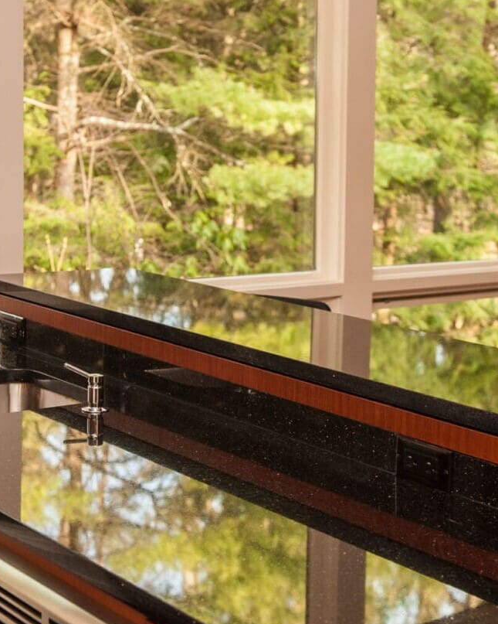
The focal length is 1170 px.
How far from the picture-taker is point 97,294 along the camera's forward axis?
2.82 m

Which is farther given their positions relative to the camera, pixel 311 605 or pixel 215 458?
pixel 215 458

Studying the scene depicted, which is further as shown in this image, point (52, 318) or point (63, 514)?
point (52, 318)

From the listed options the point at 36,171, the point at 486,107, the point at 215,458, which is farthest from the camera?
the point at 486,107

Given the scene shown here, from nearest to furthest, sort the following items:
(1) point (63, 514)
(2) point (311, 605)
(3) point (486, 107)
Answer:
(2) point (311, 605), (1) point (63, 514), (3) point (486, 107)

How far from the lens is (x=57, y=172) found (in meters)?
4.23

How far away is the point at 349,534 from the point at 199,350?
76cm

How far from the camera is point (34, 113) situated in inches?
163

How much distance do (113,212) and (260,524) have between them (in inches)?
114

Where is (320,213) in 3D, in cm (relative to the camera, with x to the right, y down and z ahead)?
(29, -40, 480)

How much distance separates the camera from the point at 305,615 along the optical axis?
1.27 m

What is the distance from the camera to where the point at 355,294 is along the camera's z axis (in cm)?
485

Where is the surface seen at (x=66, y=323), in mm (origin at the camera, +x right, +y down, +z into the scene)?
(-427, 27, 2743)

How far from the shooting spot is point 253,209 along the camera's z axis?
185 inches

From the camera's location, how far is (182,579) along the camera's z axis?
137cm

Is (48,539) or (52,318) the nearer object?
(48,539)

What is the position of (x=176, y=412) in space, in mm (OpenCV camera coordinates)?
(-141, 195, 2275)

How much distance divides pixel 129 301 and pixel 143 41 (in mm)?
1899

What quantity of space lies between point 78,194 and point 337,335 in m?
2.26

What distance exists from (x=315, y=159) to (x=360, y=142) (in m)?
0.19

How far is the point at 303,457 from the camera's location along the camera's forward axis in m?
1.95

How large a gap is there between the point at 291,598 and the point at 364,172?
363cm

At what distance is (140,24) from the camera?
4305mm
